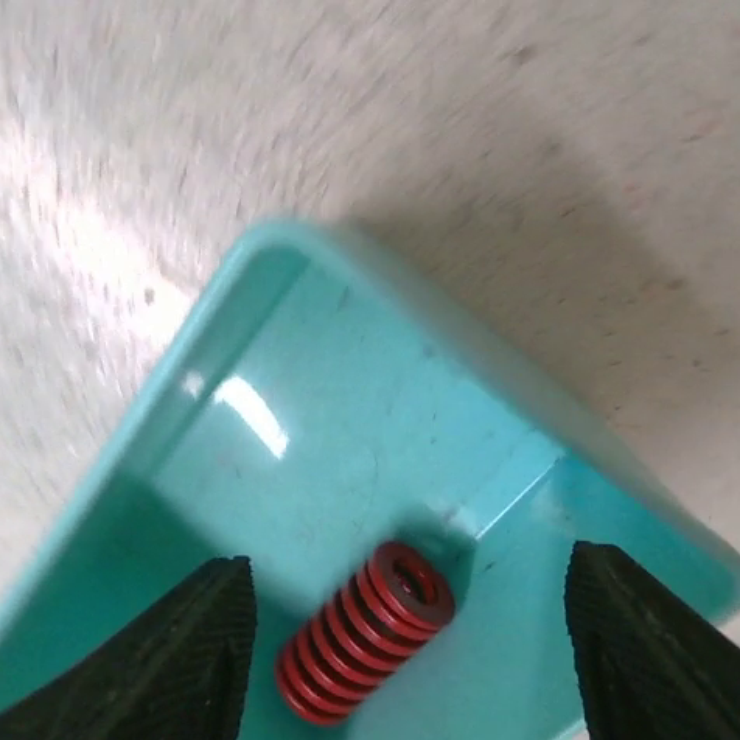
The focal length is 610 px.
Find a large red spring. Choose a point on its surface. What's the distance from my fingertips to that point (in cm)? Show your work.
Where the fingertips would meet: at (399, 578), depth ≈ 9.6 cm
Large red spring: at (395, 602), depth ≈ 16.1 cm
Forward = object depth − fingertip depth = 16.1 − 9.6 = 6.5 cm
Right of the fingertips ≈ 0.0 cm
Down from the fingertips ≈ 2.9 cm
Straight-line distance = √(forward² + right² + down²) = √(6.5² + 0.0² + 2.9²) = 7.1 cm
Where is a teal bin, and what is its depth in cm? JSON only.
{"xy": [327, 412], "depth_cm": 16.8}
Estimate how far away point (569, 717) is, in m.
0.123
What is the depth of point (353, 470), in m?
0.175
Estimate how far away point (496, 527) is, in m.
0.180
